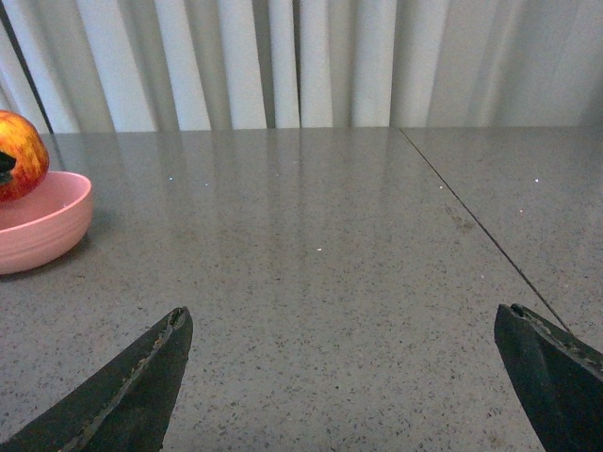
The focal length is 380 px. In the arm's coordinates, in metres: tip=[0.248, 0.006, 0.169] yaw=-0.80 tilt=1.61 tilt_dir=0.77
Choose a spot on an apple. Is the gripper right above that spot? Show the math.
Apple: pixel (21, 155)
Where the gripper would land: below the image
Offset right in the image: about -0.249 m
Offset up in the image: about 0.230 m
Image right, in the arm's axes = (cos(yaw), sin(yaw)) = (cos(-0.80), sin(-0.80)) = (0.697, -0.717)
Image up, in the arm's axes = (-sin(yaw), cos(yaw)) = (0.717, 0.697)
Move = offset right * image right + offset up * image up = -0.249 * (0.697, -0.717) + 0.230 * (0.717, 0.697) = (-0.009, 0.339) m
Target = tip + move = (0.248, 0.006) + (-0.009, 0.339) = (0.239, 0.345) m
Distance to move = sqrt((-0.009)^2 + 0.339^2) = 0.339 m
Lined up (within 0.02 m)? 0.339 >= 0.02, so no
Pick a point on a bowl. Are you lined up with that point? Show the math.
Bowl: pixel (42, 231)
Where the gripper would land: below the image
Offset right in the image: about -0.214 m
Offset up in the image: about 0.179 m
Image right, in the arm's axes = (cos(yaw), sin(yaw)) = (cos(-0.80), sin(-0.80)) = (0.697, -0.717)
Image up, in the arm's axes = (-sin(yaw), cos(yaw)) = (0.717, 0.697)
Move = offset right * image right + offset up * image up = -0.214 * (0.697, -0.717) + 0.179 * (0.717, 0.697) = (-0.021, 0.278) m
Target = tip + move = (0.248, 0.006) + (-0.021, 0.278) = (0.227, 0.284) m
Distance to move = sqrt((-0.021)^2 + 0.278^2) = 0.279 m
Lined up (within 0.02 m)? 0.279 >= 0.02, so no
